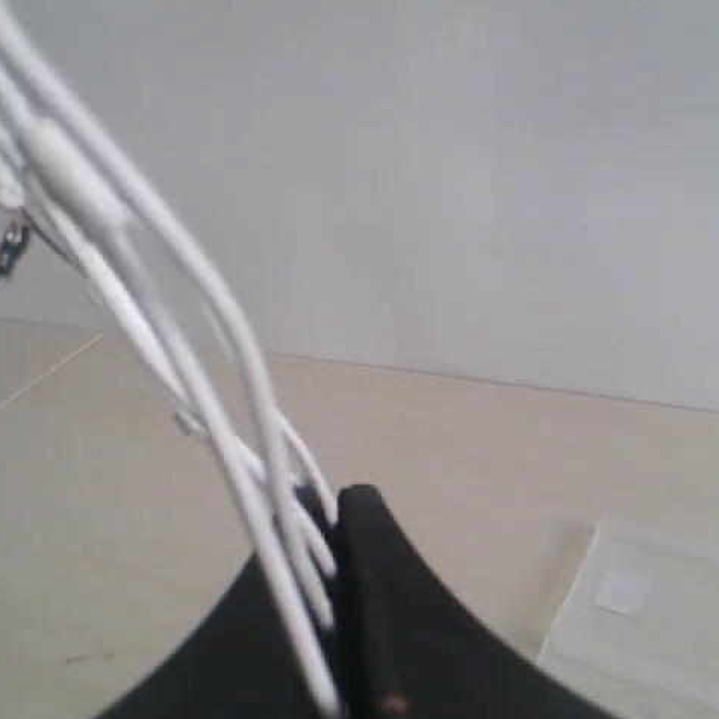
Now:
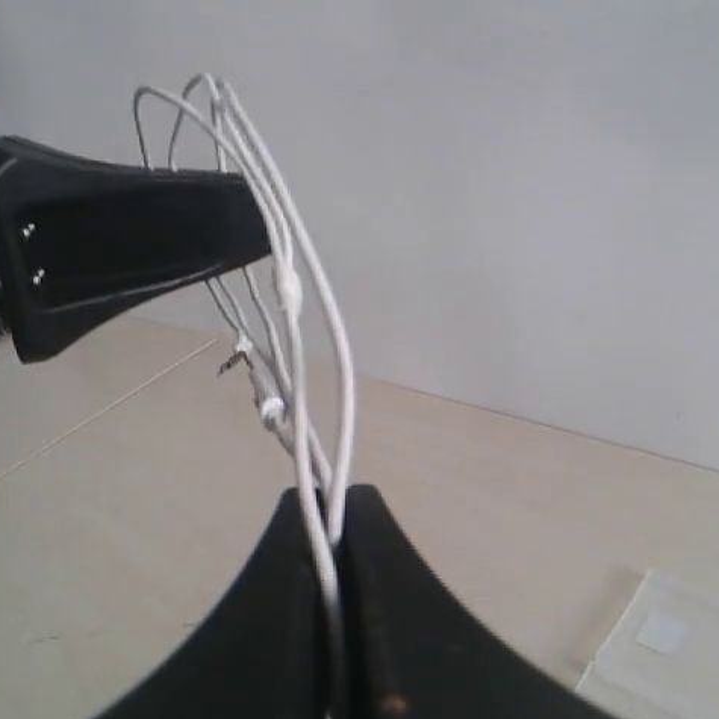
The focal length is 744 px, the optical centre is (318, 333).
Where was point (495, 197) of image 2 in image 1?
[390, 121]
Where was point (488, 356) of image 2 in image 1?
[401, 308]
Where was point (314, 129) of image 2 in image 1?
[178, 66]
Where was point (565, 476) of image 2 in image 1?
[496, 429]
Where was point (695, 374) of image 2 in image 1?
[626, 298]
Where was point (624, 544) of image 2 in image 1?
[569, 496]
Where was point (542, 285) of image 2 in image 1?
[451, 218]
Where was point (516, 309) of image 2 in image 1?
[426, 250]
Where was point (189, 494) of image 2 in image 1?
[75, 503]
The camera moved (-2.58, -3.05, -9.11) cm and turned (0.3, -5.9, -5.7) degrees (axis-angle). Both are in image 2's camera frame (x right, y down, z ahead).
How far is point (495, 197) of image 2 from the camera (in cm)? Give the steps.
Same point in image 1: (390, 121)
Lens distortion: small
Corrected for the turn = (390, 121) rotated by (-0.3, 5.9, 5.7) degrees = (489, 134)
Parallax in y = 134 - 197 = -63 px
Pixels from centre = 134 - 333 = -199 px
Depth = (focal length × move down - pixels from centre × move ahead) / parallax = (744 × (-3.05) - (-199) × (-9.11)) / (-63) = (-2269.2 - 1812.89) / (-63) = -4082.09 / (-63) = 64.8 cm
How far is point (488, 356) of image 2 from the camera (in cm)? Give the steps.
Same point in image 1: (401, 308)
Lens distortion: small
Corrected for the turn = (401, 308) rotated by (-0.3, 5.9, 5.7) degrees = (482, 324)
Parallax in y = 324 - 356 = -32 px
Pixels from centre = 324 - 333 = -9 px
Depth = (focal length × move down - pixels from centre × move ahead) / parallax = (744 × (-3.05) - (-9) × (-9.11)) / (-32) = (-2269.2 - 81.99) / (-32) = -2351.19 / (-32) = 73.5 cm
